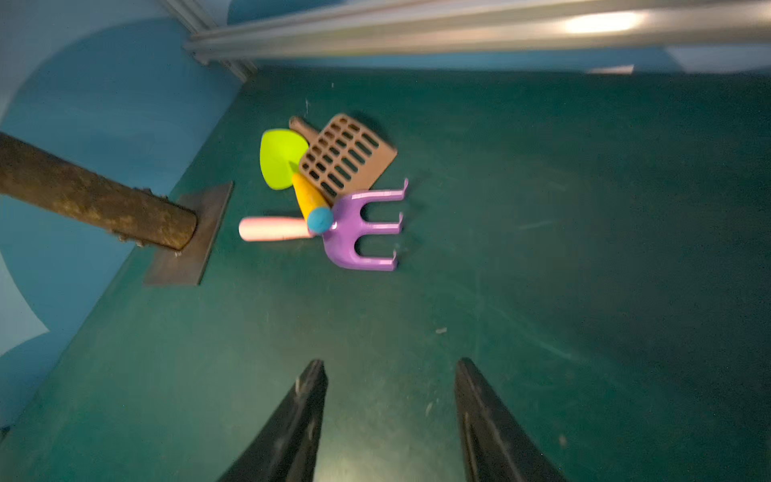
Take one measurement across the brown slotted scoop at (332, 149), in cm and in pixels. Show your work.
True span ≈ 8.2 cm
Edges: (308, 179), (357, 120)
Span in the image = √((357 - 308)² + (179 - 120)²) = 77 px
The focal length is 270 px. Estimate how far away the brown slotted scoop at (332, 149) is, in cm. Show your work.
Depth = focal length · true span / span in the image = 270 · 8.2 / 77 = 28.8 cm
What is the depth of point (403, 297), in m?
0.218
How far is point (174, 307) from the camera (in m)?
0.354
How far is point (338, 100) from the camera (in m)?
0.371
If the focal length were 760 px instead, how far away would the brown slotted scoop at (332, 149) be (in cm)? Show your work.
Depth = focal length · true span / span in the image = 760 · 8.2 / 77 = 80.9 cm
